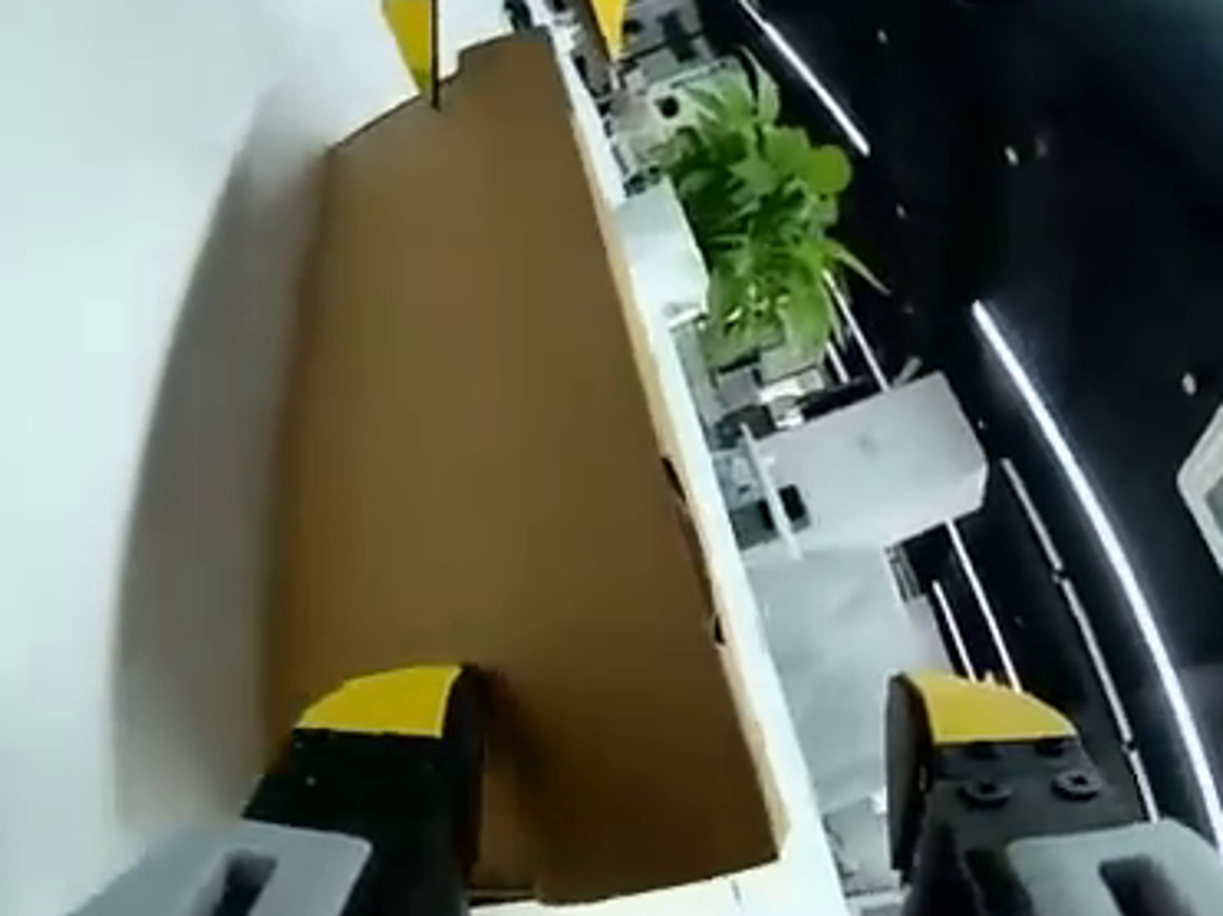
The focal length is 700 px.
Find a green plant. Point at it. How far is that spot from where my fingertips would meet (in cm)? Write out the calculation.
Where the fingertips would meet: at (723, 648), depth ≈ 12.8 cm
Green plant: at (756, 186), depth ≈ 77.0 cm
Ahead = object depth − fingertip depth = 77.0 − 12.8 = 64.2 cm
Right of the fingertips ≈ 9.2 cm
Down from the fingertips ≈ -25.9 cm
Straight-line distance = √(ahead² + right² + down²) = √(64.2² + 9.2² + (-25.9)²) = 69.8 cm
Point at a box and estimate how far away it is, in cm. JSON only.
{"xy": [479, 466], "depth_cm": 14.8}
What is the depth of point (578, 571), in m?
0.126
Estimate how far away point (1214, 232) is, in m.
1.991
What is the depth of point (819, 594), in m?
1.174
